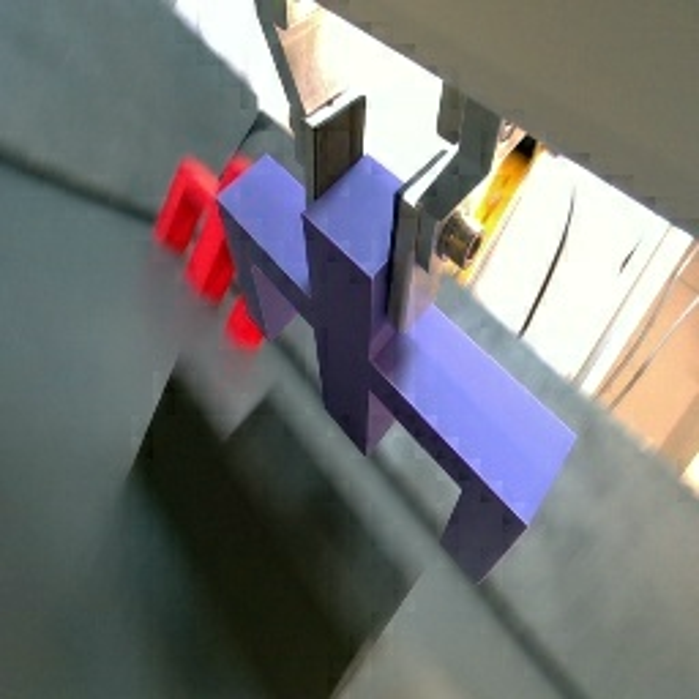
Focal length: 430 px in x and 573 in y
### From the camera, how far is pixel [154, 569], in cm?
Pixel [154, 569] sits about 17.6 cm away.

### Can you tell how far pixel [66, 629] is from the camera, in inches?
Looks like 5.5 in.

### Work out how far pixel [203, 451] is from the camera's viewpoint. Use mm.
It's roughly 185 mm from the lens.

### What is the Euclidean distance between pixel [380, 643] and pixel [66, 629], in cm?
About 15.2 cm.

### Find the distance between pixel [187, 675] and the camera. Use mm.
Depth: 154 mm.

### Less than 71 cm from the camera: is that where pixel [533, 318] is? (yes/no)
Yes

